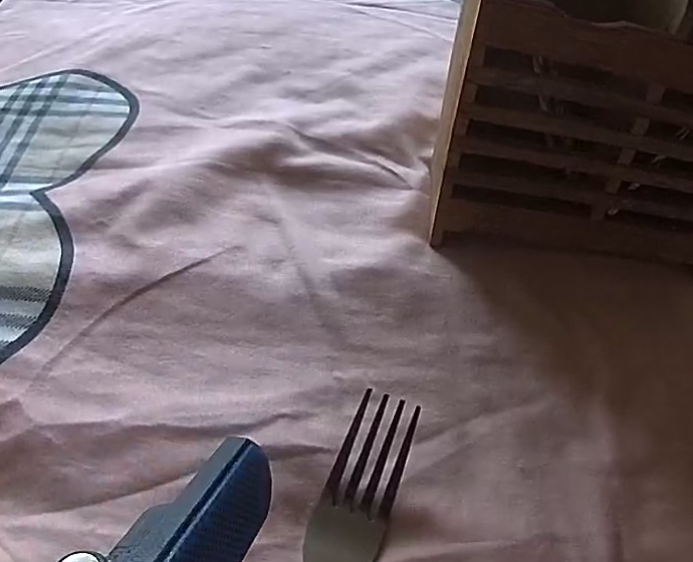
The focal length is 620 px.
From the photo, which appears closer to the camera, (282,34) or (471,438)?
(471,438)

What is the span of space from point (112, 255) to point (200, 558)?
173 mm

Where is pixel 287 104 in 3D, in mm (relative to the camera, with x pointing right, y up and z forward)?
(-33, 92, 319)

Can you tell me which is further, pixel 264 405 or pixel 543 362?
pixel 543 362

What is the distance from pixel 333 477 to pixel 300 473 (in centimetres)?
1.1

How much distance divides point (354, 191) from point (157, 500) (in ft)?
0.522

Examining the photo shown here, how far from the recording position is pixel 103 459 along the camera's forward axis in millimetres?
184

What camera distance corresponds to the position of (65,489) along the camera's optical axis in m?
0.176

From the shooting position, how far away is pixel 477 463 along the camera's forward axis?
19.7 centimetres

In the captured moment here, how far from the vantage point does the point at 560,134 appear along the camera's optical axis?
217 millimetres

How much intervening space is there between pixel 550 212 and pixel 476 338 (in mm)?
63

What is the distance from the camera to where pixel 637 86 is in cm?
19.6

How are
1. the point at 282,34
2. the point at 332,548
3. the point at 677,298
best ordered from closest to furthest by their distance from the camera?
the point at 332,548 < the point at 677,298 < the point at 282,34

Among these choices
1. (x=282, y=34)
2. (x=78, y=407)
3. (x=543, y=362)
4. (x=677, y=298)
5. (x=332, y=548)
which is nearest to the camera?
(x=332, y=548)

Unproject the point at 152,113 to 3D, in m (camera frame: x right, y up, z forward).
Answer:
(-0.104, 0.084, 0.305)

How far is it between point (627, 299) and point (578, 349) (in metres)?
0.042

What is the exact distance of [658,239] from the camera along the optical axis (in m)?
0.250

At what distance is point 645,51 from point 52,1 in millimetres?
406

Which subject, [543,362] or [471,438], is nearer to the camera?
[471,438]

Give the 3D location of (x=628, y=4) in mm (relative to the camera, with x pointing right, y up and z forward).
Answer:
(112, 117, 220)

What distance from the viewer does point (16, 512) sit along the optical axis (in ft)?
0.552

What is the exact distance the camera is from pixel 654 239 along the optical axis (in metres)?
0.250

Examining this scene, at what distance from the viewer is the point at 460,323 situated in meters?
0.235
